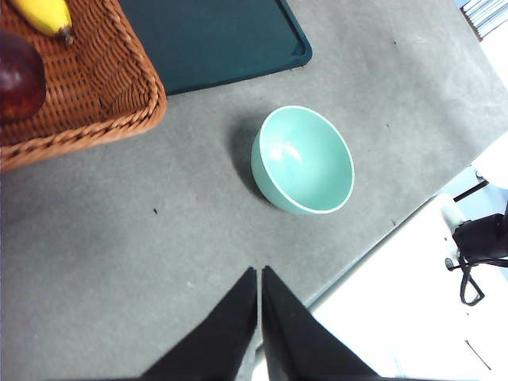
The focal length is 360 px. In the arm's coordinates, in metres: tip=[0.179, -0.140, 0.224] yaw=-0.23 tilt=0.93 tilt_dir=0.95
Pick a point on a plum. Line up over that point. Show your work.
Plum: pixel (17, 75)
Where the gripper would land: (143, 334)
Error right in the picture: about -0.120 m
Error up in the picture: about 0.148 m
Picture right, in the arm's axes = (cos(yaw), sin(yaw)) = (cos(-0.23), sin(-0.23)) = (0.974, -0.228)
Picture up, in the arm's axes = (-sin(yaw), cos(yaw)) = (0.228, 0.974)
Move = error right * picture right + error up * picture up = -0.120 * (0.974, -0.228) + 0.148 * (0.228, 0.974) = (-0.083, 0.172) m
New position = tip + move = (0.179, -0.140) + (-0.083, 0.172) = (0.096, 0.032) m
Distance to move = sqrt((-0.083)^2 + 0.172^2) = 0.191 m
Lined up before moving (within 0.02 m)? 0.191 >= 0.02, so no
